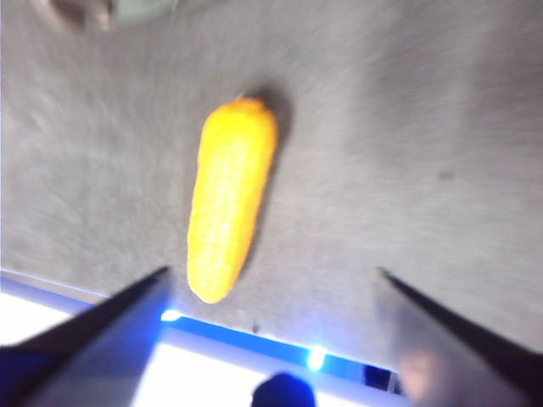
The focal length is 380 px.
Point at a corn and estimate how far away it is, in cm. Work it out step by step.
Location: (230, 199)
Edge pixels: (193, 195), (261, 205)
Size in the image = √((261 − 193)² + (205 − 195)²) = 69 px
True size ≈ 4.4 cm
Distance from the camera = focal length × true size ÷ size in the image = 380 × 4.4 ÷ 69 = 24.2 cm
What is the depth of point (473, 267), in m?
0.229
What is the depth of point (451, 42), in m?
0.214
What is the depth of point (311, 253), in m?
0.258
